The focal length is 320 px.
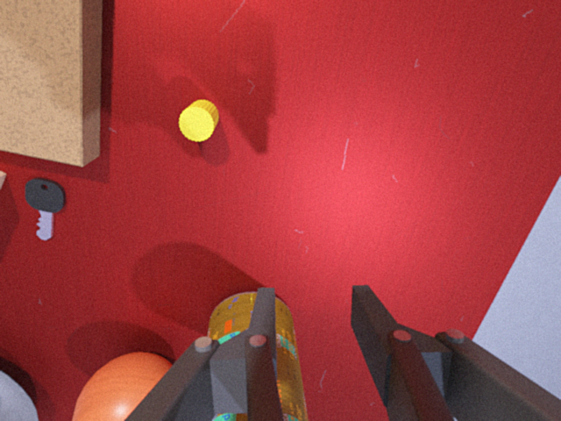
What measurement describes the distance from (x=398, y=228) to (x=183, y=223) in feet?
0.50

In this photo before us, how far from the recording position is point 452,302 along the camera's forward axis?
265 mm

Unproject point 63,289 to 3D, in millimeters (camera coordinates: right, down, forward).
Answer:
(-157, 57, 229)

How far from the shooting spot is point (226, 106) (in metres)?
0.18

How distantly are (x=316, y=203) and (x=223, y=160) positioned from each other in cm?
6.7

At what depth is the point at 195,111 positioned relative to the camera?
157 mm

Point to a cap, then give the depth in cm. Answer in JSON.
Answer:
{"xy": [199, 120], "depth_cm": 15.9}

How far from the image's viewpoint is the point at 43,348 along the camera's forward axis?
25.3 cm

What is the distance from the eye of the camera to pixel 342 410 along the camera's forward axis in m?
0.32

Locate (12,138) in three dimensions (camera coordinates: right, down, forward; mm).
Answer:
(-135, -37, 160)

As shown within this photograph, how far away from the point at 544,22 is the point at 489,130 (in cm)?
6.1

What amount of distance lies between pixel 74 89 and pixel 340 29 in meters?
0.14

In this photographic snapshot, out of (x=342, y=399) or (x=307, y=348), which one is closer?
(x=307, y=348)

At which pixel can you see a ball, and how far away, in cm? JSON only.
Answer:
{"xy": [119, 387], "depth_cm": 21.2}

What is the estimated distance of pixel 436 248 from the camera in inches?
9.43

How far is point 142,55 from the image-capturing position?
0.17 meters

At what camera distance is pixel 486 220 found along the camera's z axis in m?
0.23

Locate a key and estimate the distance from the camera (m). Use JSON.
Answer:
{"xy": [45, 203], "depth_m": 0.196}

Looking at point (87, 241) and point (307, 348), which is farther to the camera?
point (307, 348)

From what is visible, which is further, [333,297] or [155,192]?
[333,297]
